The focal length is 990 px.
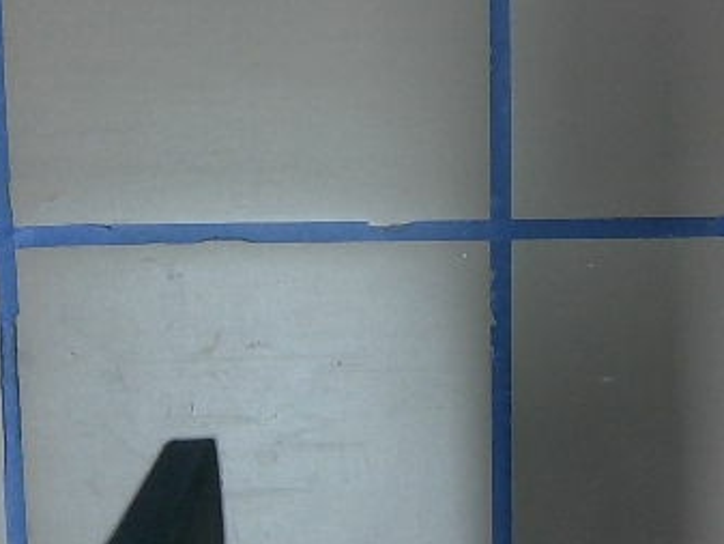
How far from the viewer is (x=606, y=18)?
470 mm

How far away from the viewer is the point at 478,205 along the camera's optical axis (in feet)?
1.58

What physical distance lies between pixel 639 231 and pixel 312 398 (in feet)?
0.59

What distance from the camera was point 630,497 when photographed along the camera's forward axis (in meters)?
0.49

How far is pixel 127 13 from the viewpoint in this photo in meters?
0.49

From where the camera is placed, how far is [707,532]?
1.587 feet

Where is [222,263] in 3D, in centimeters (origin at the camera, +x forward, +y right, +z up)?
(49.5, -6.8, 0.4)

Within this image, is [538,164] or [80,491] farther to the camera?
[80,491]

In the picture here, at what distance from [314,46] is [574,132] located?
5.26 inches

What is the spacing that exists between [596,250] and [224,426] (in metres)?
0.20

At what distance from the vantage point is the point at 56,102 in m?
0.50

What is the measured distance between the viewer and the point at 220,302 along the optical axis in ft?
1.63

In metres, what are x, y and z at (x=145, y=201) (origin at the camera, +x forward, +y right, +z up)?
(0.496, -0.106, 0.035)

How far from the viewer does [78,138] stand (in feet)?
1.63

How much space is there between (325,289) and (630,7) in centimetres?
20.3

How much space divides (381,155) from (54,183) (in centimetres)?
16.1

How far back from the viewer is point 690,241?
47.5 cm

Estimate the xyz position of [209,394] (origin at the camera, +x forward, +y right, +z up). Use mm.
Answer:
(500, -74, -60)

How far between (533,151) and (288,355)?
0.513 feet
